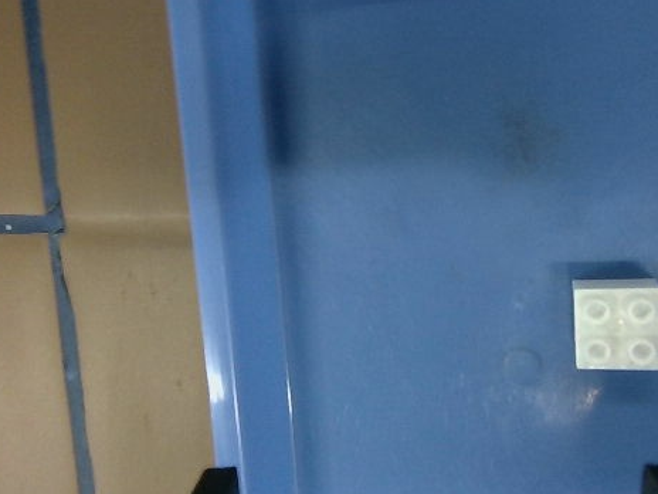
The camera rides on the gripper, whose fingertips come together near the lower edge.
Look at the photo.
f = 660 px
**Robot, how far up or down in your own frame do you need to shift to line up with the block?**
Up by 19 millimeters.

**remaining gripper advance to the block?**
Approx. 92 millimeters.

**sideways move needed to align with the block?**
Right by 72 millimeters.

